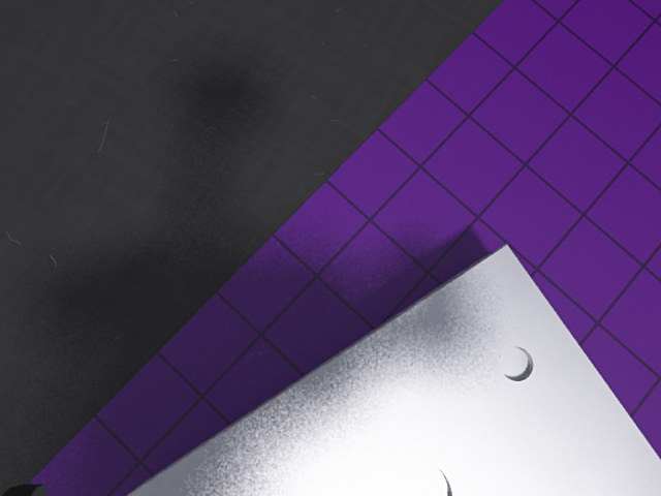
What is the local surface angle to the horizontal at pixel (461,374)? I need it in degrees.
Around 0°.

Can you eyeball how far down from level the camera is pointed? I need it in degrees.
Around 78°.

